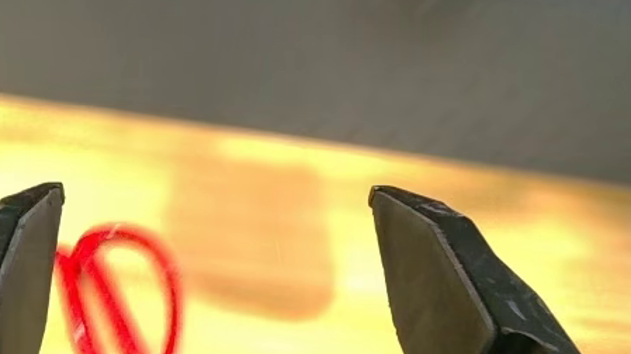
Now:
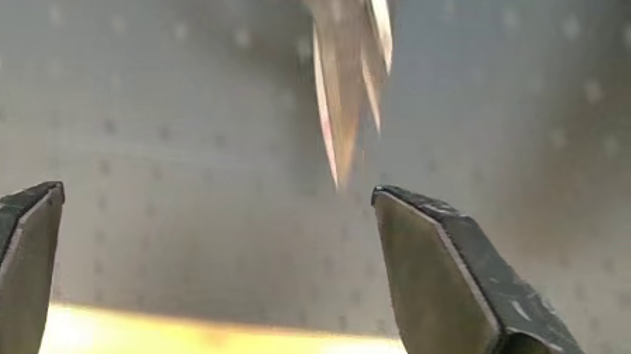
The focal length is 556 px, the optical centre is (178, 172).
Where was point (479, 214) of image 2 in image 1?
out of view
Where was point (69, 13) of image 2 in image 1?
out of view
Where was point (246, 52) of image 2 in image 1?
out of view
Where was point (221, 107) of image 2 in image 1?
out of view
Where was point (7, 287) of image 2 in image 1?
on the gripper
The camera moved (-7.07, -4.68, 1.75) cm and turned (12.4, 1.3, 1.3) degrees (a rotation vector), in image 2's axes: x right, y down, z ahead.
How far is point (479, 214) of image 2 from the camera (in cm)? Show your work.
Match in image 1: out of view, so can't triangulate
Estimated depth ≈ 26.8 cm
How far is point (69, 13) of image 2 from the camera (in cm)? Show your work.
Match in image 1: out of view, so can't triangulate
Estimated depth ≈ 20.9 cm
